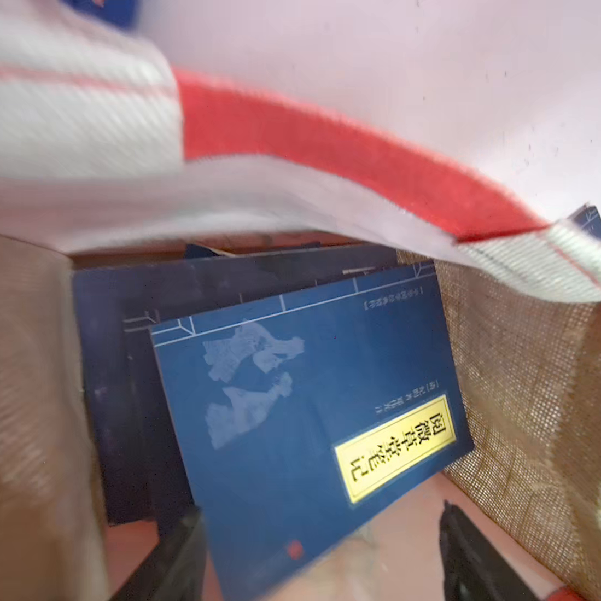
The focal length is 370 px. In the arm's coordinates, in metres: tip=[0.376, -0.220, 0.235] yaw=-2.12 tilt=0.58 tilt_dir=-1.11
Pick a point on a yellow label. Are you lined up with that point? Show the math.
Yellow label: at (396, 448)
Where the gripper would land: (254, 427)
Gap right in the picture ≈ 0.089 m
Gap up in the picture ≈ -0.021 m
Picture right, in the arm's axes = (cos(yaw), sin(yaw)) = (cos(-2.12), sin(-2.12)) = (-0.522, -0.853)
Picture up, in the arm's axes = (-sin(yaw), cos(yaw)) = (0.853, -0.522)
Move = gap right * picture right + gap up * picture up = 0.089 * (-0.522, -0.853) + (-0.021) * (0.853, -0.522) = (-0.064, -0.065) m
Target = tip + move = (0.376, -0.220) + (-0.064, -0.065) = (0.312, -0.285) m
Distance to move = sqrt((-0.064)^2 + (-0.065)^2) = 0.091 m
Lined up (within 0.02 m)? 0.091 >= 0.02, so no
